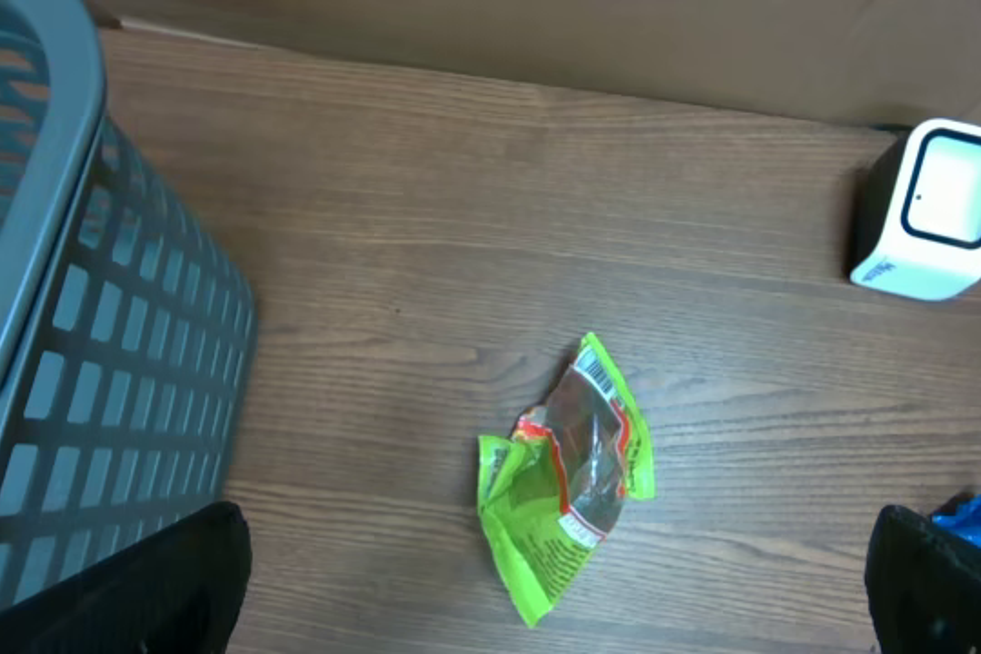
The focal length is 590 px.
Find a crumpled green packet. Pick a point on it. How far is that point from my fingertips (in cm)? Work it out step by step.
Where the fingertips would meet: pixel (546, 537), depth ≈ 9.5 cm
Crumpled green packet: pixel (567, 467), depth ≈ 40.5 cm
Forward = object depth − fingertip depth = 40.5 − 9.5 = 31.0 cm
Right of the fingertips ≈ 1.1 cm
Down from the fingertips ≈ 6.1 cm
Straight-line distance = √(forward² + right² + down²) = √(31.0² + 1.1² + 6.1²) = 31.6 cm
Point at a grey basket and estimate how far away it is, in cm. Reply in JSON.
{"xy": [77, 364], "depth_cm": 25.5}
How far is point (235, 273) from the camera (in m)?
0.423
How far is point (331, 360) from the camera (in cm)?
47.4
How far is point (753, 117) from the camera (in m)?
0.549
